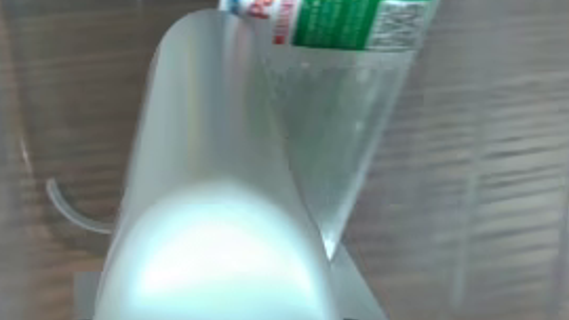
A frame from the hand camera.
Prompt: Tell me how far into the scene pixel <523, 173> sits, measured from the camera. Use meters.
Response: 0.263m

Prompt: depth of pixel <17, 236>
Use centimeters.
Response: 22.4cm

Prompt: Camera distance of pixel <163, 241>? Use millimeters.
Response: 78mm

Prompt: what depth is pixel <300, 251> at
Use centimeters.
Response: 8.1cm

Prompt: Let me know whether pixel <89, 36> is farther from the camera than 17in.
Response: no

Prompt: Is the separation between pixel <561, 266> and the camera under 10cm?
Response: no

